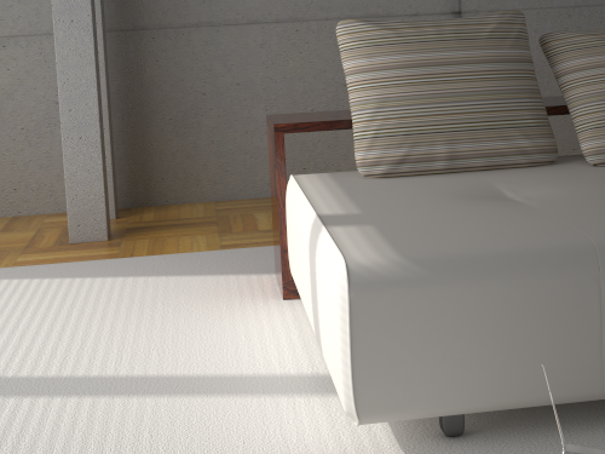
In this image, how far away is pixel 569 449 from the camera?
229 cm

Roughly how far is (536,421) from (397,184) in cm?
113

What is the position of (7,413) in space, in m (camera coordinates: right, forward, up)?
(-0.89, 3.36, -0.55)

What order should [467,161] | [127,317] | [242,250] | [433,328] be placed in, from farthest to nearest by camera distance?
[242,250] > [127,317] > [467,161] > [433,328]

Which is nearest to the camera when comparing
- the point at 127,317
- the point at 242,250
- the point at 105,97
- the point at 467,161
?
the point at 467,161

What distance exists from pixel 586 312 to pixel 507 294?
0.22 m

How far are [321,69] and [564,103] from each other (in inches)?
96.5

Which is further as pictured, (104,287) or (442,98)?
(104,287)

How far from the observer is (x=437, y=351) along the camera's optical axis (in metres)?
2.81

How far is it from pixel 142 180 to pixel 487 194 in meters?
3.42

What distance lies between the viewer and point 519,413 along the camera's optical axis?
309 cm

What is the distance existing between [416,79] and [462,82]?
0.59 ft

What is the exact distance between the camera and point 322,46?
6.59m

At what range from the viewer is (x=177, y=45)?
650 centimetres

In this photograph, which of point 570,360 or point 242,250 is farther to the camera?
point 242,250

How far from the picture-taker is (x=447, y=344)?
281 cm

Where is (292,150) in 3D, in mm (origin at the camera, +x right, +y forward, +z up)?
(-64, 6702, 478)

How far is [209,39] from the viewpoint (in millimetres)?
6512

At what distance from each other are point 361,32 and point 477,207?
1.14 m

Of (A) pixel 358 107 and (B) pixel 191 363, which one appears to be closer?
(B) pixel 191 363

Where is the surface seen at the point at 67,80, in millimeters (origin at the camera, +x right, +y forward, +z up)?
(-1221, 5547, 760)

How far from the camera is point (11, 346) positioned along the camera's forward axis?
13.2 feet

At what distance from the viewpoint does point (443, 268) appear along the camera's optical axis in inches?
110
